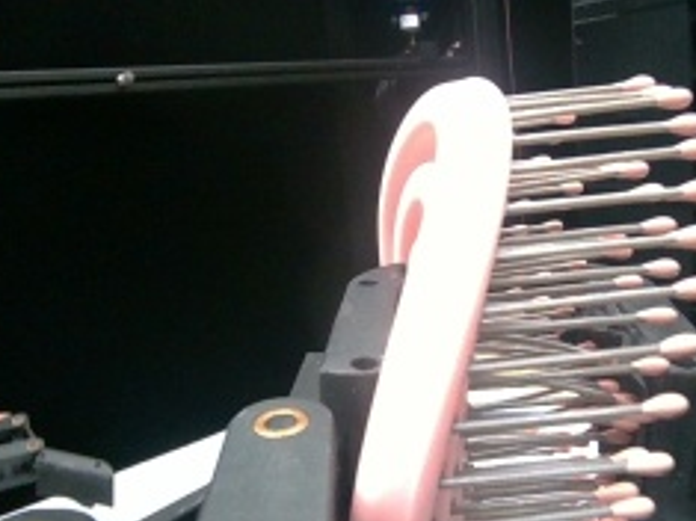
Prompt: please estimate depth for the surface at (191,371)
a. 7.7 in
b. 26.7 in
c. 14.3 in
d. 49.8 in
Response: d. 49.8 in

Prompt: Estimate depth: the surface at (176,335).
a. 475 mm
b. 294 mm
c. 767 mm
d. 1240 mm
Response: d. 1240 mm

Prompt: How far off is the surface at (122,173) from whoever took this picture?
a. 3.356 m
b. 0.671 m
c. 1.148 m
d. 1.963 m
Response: c. 1.148 m

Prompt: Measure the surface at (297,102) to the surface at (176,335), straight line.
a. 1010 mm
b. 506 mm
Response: b. 506 mm

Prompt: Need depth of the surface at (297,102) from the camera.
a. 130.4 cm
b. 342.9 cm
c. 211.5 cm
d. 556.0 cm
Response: a. 130.4 cm

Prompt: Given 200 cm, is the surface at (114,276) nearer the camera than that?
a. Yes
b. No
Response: a. Yes

